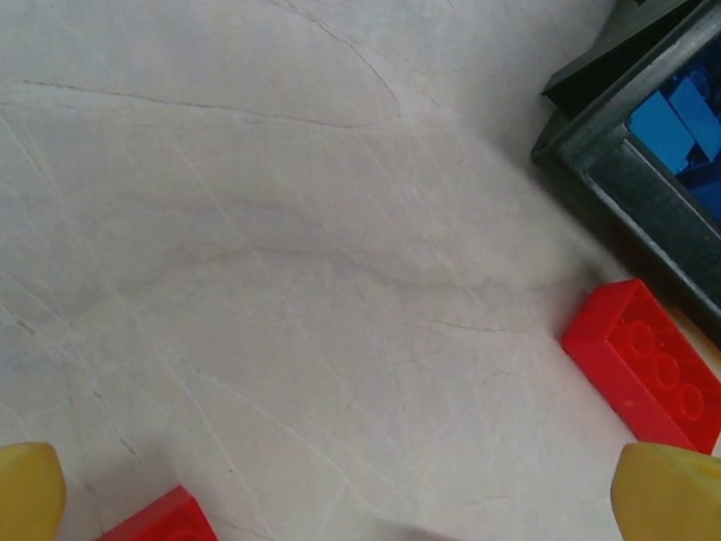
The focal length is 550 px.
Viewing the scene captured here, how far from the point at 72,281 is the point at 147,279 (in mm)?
19

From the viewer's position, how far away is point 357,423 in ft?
0.549

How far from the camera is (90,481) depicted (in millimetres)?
132

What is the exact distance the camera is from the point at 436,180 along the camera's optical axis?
0.654 ft

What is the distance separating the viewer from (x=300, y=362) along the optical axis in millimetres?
163

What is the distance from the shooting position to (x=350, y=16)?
0.196m

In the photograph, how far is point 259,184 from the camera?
0.550ft

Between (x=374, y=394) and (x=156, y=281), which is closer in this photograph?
(x=156, y=281)

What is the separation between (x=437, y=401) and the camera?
18.2 centimetres

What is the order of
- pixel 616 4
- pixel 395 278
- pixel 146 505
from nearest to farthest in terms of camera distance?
1. pixel 146 505
2. pixel 395 278
3. pixel 616 4

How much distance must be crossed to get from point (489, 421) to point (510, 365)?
0.022 metres

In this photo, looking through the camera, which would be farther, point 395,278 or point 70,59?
point 395,278

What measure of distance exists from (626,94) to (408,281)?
90 mm

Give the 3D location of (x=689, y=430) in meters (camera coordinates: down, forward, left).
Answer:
(0.057, 0.200, -0.117)

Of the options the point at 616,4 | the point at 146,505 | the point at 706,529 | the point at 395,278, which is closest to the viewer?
the point at 706,529

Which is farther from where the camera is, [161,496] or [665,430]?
[665,430]

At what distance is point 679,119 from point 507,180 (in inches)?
2.76

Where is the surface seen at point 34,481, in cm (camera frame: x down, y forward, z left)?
(3.3, 8.3, 5.1)

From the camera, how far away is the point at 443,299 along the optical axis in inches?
7.51

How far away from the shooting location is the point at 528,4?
242mm

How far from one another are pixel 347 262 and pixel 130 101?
3.16 inches

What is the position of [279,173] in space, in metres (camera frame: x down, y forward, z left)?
(-0.030, 0.171, 0.026)

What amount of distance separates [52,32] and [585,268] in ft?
0.669
